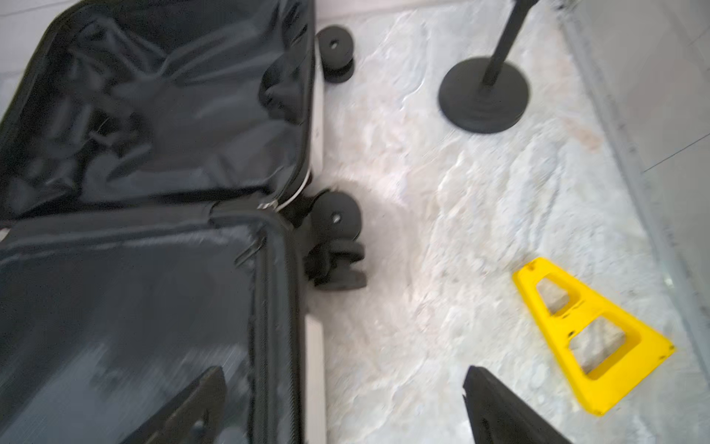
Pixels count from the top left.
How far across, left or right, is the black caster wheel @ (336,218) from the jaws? 0.5 in left
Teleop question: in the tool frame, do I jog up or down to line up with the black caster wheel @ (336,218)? down
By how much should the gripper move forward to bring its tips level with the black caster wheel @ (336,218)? 7.9 in
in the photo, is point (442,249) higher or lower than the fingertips higher
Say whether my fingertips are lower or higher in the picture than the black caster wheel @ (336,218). lower
